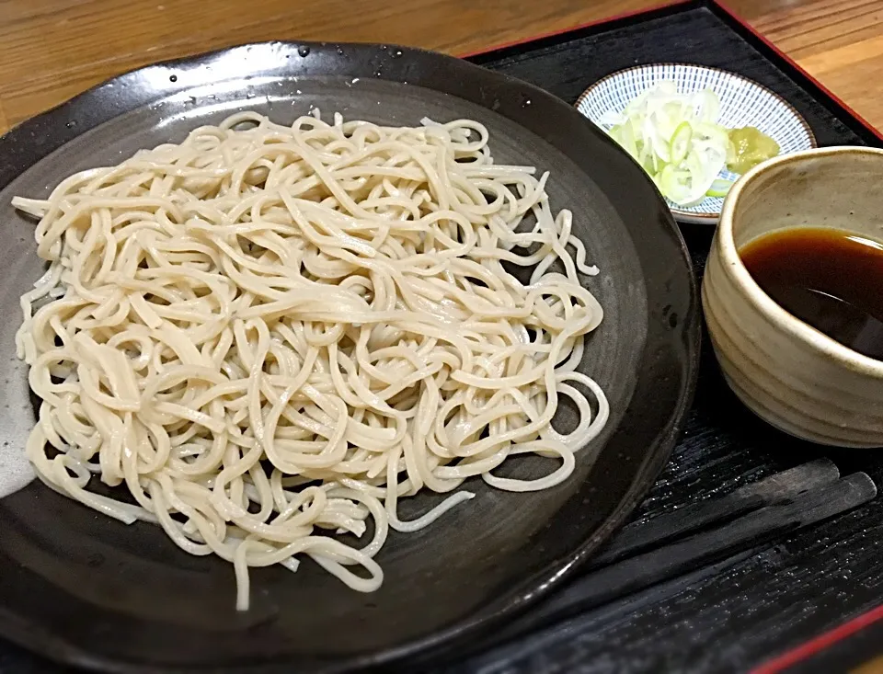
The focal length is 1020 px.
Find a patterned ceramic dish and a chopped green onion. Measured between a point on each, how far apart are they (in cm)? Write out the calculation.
Patterned ceramic dish: at (732, 113), depth ≈ 42.0 cm
Chopped green onion: at (675, 141), depth ≈ 39.5 cm
Gap in the image plane ≈ 3.4 cm
Depth gap = 42.0 - 39.5 = 2.5 cm
Straight-line distance = sqrt(gap in the image plane^2 + depth gap^2) = sqrt(3.4^2 + 2.5^2) = 4.2 cm
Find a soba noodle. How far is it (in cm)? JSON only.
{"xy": [303, 333], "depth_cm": 32.5}
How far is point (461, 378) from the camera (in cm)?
32.0
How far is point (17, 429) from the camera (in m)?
0.308
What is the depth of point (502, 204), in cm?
37.1
